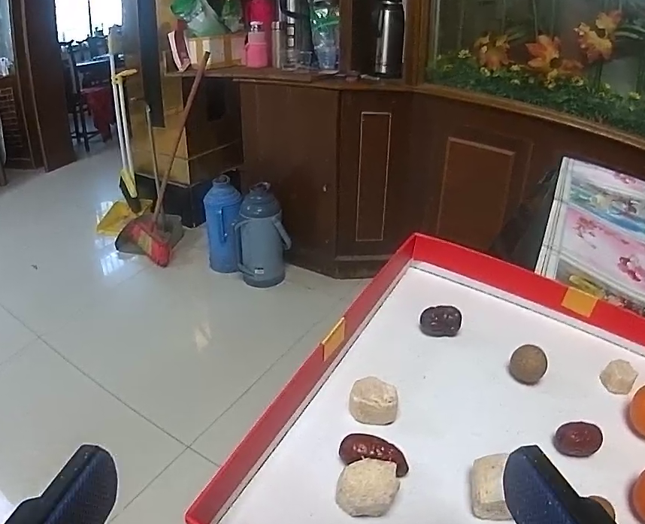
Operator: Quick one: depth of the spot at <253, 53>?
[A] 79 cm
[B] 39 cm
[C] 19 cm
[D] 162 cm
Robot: D
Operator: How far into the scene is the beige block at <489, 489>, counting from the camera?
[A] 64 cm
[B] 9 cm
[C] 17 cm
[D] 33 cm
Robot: C
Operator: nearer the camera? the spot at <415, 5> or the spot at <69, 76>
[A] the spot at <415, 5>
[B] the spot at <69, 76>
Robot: A
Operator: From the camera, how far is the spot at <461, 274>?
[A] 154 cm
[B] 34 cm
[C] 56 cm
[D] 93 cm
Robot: B
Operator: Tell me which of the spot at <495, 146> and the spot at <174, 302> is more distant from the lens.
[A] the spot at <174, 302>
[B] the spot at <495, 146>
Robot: A
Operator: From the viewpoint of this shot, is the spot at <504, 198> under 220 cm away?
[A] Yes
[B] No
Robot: A
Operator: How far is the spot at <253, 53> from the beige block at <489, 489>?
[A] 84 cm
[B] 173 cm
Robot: B
